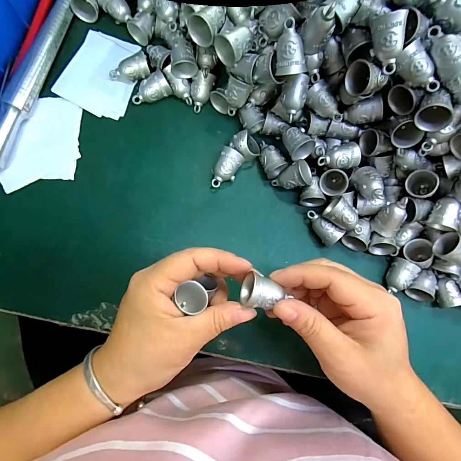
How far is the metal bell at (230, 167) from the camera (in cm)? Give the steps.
Endpoints: (233, 148), (214, 188)
Physical size ~ 4.3 cm
Apparent size = sqrt((233 - 214)**2 + (188 - 148)**2) = 44 px
Focal length ~ 310 px
Depth = focal length * physical size / apparent size = 310 * 4.3 / 44 = 30.3 cm
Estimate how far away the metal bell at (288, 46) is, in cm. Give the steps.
Endpoints: (290, 17), (298, 74)
Physical size ~ 4.5 cm
Apparent size = sqrt((298 - 290)**2 + (74 - 17)**2) = 58 px
Depth = focal length * physical size / apparent size = 310 * 4.5 / 58 = 24.1 cm
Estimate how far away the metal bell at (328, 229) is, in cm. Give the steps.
Endpoints: (306, 213), (342, 236)
Physical size ~ 4.1 cm
Apparent size = sqrt((342 - 306)**2 + (236 - 213)**2) = 43 px
Depth = focal length * physical size / apparent size = 310 * 4.1 / 43 = 29.6 cm
